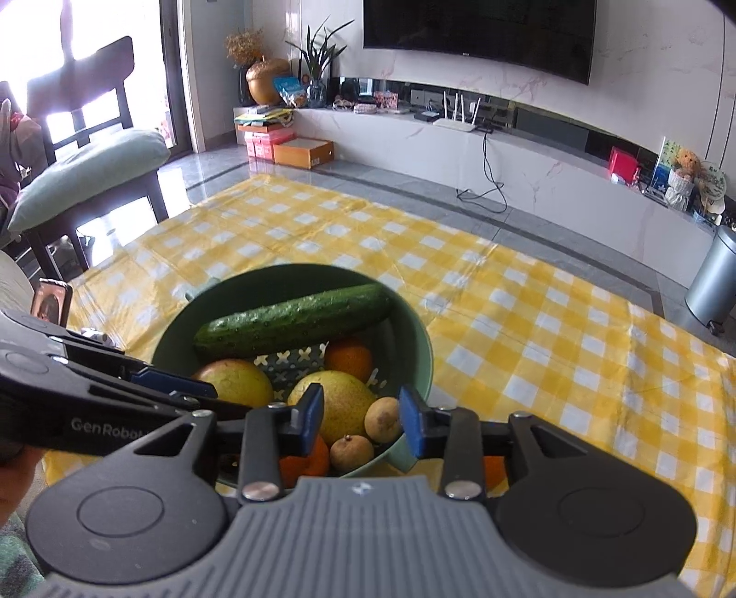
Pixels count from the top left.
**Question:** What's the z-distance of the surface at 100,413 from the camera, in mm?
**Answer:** 83 mm.

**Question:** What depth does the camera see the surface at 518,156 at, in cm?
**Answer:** 135.1 cm.

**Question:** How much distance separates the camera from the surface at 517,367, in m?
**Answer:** 0.315 m.

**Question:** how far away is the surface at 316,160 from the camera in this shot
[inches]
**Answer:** 72.1 in.

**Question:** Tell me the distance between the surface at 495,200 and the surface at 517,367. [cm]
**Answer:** 144.2 cm.

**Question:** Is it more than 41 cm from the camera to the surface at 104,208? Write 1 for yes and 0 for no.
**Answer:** 1

